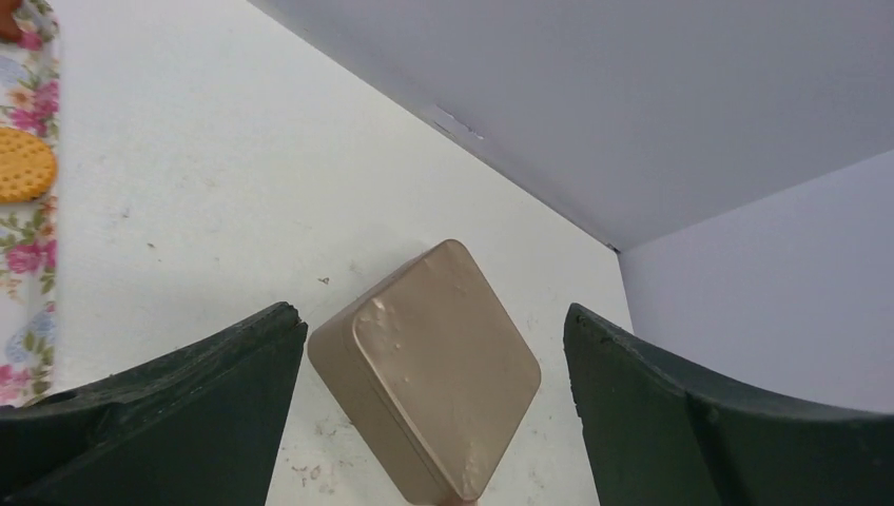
To reach the orange cookie seen at [26, 153], the hand has to go left.
The tan lid lies roughly 254mm from the fingertips.
The along-axis distance from the fingertips to the orange cookie seen at [26, 153] works out to 136mm.
